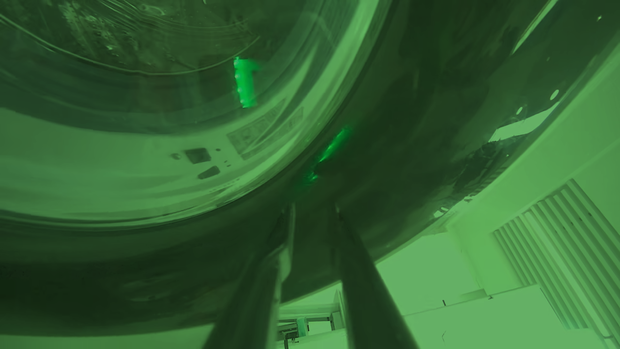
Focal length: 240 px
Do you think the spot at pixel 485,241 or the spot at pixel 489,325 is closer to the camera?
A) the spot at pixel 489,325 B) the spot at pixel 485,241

A

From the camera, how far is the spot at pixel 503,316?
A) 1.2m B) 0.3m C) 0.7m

A

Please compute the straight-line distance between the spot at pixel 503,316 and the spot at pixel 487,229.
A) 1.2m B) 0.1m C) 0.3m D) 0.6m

A

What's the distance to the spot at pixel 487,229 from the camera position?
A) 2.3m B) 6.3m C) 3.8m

A

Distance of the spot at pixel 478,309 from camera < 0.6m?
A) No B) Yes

A

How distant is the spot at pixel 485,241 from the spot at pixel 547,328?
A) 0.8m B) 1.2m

B

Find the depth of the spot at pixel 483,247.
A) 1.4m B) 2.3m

B

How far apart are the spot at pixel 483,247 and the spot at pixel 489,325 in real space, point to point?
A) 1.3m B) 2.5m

A

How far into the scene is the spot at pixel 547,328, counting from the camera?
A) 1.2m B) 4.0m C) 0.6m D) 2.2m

A

